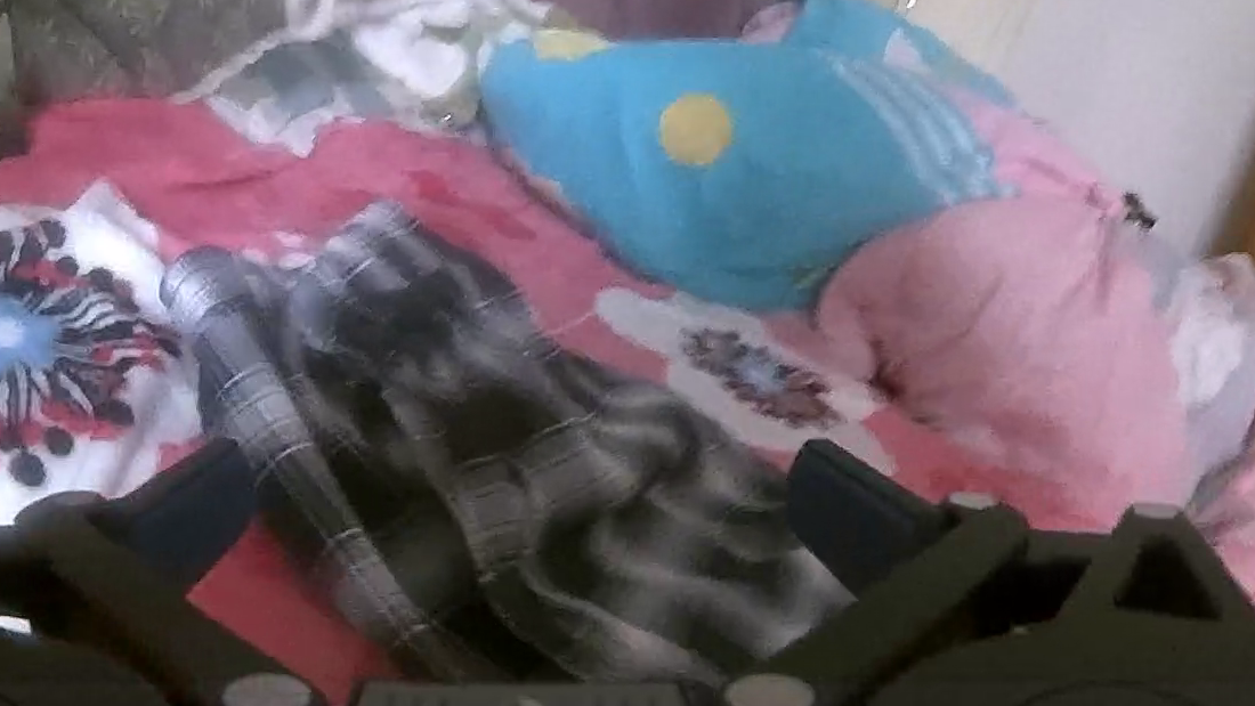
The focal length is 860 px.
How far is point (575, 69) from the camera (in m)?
0.70
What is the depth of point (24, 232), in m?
0.30
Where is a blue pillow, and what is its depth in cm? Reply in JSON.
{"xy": [730, 167], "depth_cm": 63.2}
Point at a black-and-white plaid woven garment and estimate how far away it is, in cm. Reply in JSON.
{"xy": [484, 496], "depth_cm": 24.0}
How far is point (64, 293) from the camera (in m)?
0.30
